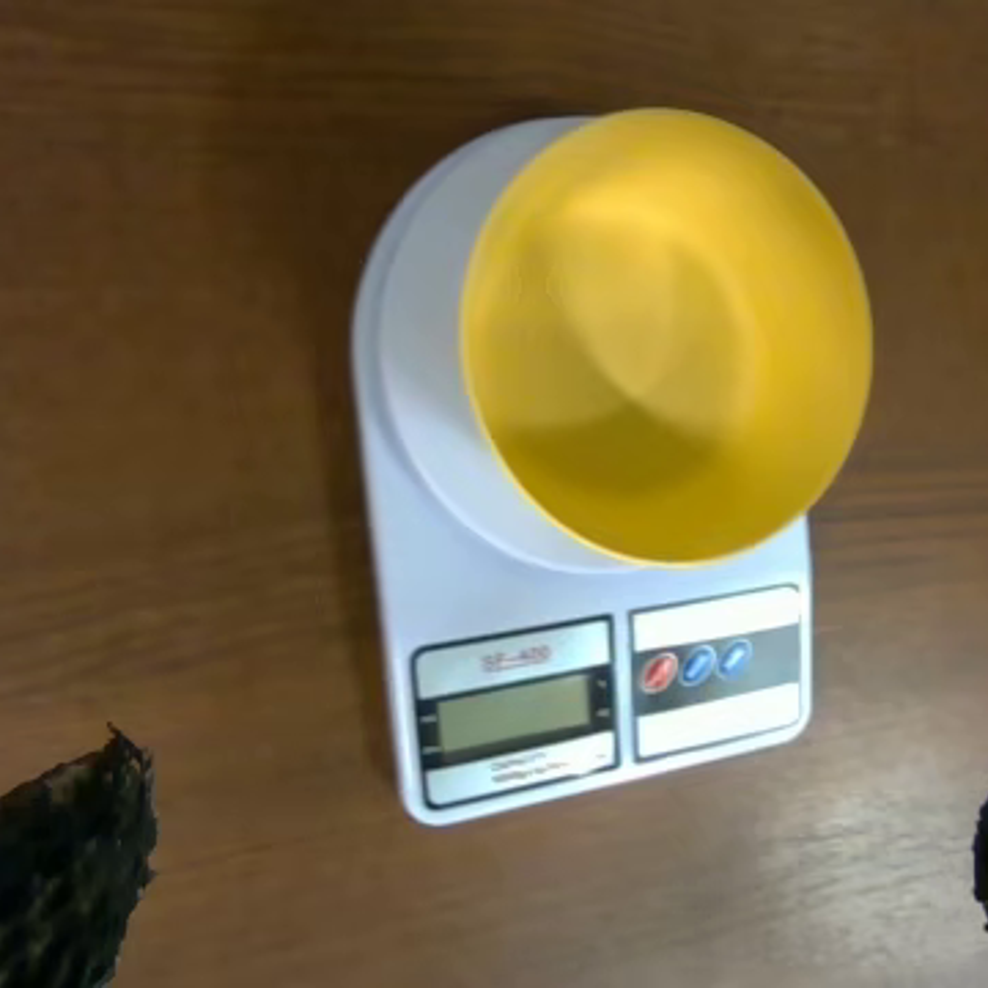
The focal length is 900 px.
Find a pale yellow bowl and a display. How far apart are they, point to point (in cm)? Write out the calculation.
Pale yellow bowl: pixel (668, 314), depth ≈ 28.1 cm
Display: pixel (533, 709), depth ≈ 29.4 cm
Difference in the image plane ≈ 13.5 cm
Depth difference = 29.4 − 28.1 = 1.3 cm
Distance = √(difference in the image plane² + depth difference²) = √(13.5² + 1.3²) = 13.6 cm
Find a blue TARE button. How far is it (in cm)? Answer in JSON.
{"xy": [698, 668], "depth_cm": 31.4}
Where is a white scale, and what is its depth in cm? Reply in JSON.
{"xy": [588, 673], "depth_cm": 29.9}
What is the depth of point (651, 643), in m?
0.305
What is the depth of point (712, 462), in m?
0.282
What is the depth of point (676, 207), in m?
0.269
